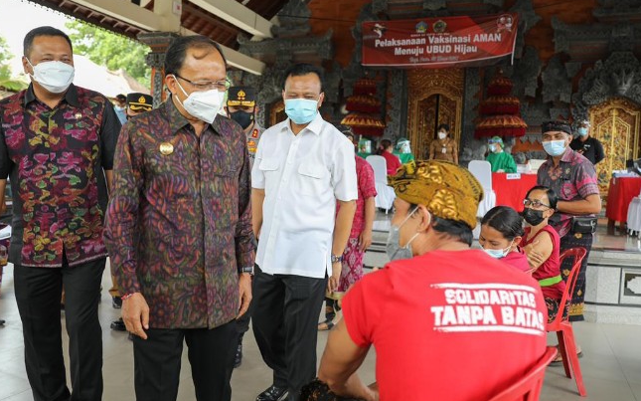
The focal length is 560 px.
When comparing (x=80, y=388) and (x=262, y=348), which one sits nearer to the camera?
(x=80, y=388)

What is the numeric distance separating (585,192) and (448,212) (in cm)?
248

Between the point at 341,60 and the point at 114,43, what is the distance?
614 inches

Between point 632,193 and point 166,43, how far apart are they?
684 cm

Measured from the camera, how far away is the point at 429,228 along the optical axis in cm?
118

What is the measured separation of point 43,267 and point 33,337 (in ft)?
0.94

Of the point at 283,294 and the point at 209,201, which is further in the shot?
the point at 283,294

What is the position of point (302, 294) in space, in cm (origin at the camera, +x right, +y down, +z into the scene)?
(-7, 37, 221)

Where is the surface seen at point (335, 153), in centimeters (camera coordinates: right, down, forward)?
(6, -19, 226)

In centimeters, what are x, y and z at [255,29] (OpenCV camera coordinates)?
(-135, -355, 1168)

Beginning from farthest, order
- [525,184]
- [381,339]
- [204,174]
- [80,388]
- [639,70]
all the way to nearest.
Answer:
[639,70], [525,184], [80,388], [204,174], [381,339]

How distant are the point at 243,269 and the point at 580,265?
2264mm

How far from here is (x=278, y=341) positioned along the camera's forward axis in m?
2.40

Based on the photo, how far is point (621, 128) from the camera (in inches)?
397

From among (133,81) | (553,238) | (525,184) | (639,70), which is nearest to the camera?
(553,238)

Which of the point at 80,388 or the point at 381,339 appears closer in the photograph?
the point at 381,339

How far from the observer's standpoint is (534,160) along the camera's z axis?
989 cm

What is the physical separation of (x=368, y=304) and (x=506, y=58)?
9672mm

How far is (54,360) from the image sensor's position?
2017 millimetres

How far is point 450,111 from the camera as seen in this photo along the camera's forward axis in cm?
1111

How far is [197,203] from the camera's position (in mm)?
1569

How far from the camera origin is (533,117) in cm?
1037

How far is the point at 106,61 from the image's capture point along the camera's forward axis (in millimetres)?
23741
